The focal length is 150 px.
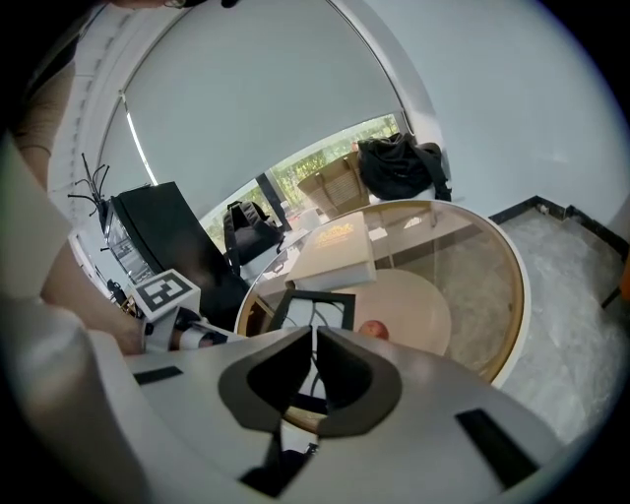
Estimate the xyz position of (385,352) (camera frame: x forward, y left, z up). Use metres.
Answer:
(0.062, -0.034, -0.050)

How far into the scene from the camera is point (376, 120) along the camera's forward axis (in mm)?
690

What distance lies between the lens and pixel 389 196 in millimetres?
594

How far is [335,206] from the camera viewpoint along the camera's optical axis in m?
0.675

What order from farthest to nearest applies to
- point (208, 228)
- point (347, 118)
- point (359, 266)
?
point (208, 228), point (347, 118), point (359, 266)

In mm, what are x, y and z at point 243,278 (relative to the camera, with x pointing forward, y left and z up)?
(892, 471, -167)

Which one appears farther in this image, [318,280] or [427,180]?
[427,180]

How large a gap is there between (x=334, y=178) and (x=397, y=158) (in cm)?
27.6

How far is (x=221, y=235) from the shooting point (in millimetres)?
1340

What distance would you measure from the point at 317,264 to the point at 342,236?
80 millimetres

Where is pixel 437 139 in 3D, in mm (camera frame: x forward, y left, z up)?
(452, -536, 502)

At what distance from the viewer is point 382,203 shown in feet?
1.539

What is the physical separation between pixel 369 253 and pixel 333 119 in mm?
747

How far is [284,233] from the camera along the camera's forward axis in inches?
37.13

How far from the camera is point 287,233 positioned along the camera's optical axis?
35.99 inches

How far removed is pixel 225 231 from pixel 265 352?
0.916m

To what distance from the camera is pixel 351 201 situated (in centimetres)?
66.8

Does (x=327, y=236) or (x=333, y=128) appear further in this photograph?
(x=333, y=128)

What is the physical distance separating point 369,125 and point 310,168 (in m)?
0.486

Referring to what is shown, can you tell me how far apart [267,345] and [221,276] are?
87.5 centimetres

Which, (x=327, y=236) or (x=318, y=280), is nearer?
(x=318, y=280)

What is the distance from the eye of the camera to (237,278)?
2.834 ft

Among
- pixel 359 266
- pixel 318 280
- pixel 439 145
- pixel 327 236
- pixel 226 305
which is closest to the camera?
pixel 359 266
